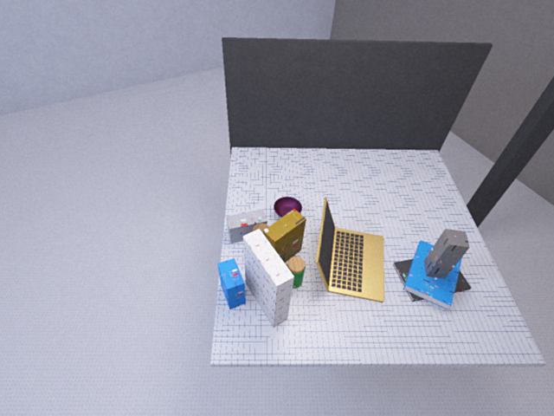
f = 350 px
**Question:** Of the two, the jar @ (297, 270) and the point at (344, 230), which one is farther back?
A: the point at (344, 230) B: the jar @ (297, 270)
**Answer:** A

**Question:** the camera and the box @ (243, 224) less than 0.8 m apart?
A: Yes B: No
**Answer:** B

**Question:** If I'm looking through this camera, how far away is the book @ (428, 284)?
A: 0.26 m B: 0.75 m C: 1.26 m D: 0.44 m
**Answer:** C

